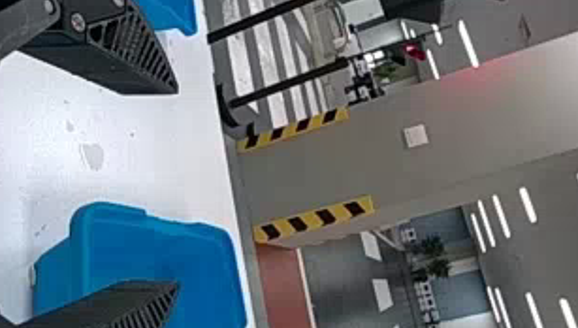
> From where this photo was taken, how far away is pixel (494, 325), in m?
The camera is 10.624 m from pixel (494, 325).
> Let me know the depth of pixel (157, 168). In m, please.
The depth is 0.552 m.
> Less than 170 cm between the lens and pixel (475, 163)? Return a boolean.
False
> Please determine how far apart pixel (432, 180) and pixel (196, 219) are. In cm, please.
Approximately 200.4 cm.
